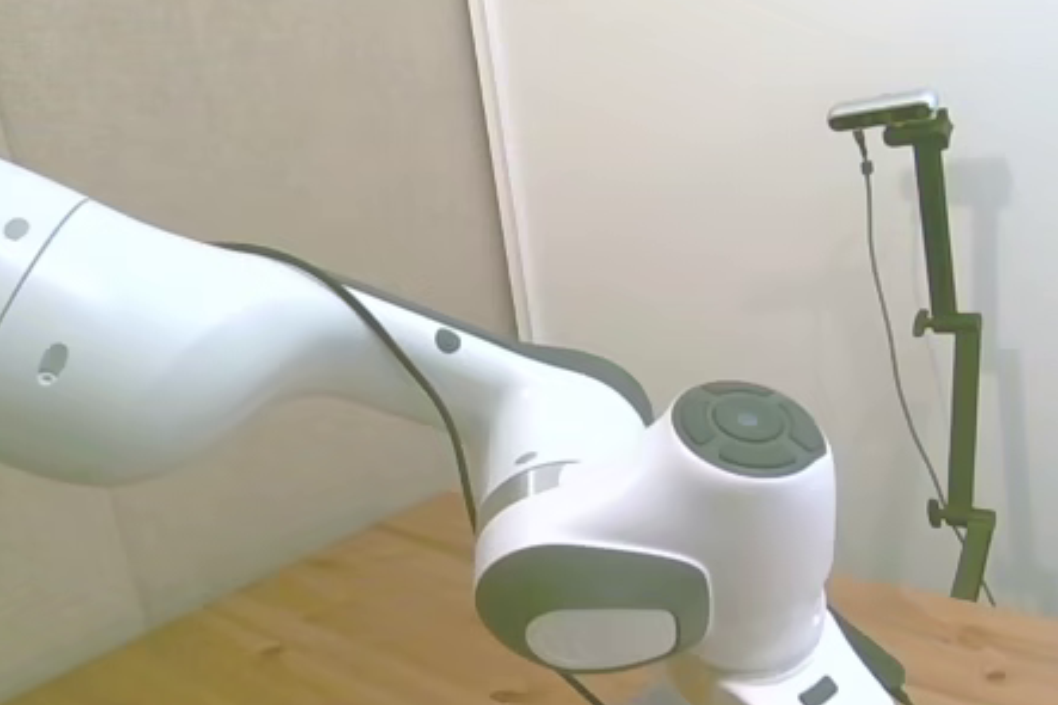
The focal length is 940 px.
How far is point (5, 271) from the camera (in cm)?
32.9
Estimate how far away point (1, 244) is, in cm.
33.1
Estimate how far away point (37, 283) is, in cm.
33.1
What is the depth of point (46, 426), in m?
0.341
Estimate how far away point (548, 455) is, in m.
0.461
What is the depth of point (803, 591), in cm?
44.3
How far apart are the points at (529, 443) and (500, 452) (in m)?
0.020
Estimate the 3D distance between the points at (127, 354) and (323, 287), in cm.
11.8
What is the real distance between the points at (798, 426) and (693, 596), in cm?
9.0
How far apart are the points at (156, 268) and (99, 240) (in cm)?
2.2
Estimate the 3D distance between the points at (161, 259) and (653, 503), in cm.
22.6
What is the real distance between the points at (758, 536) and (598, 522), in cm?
7.1
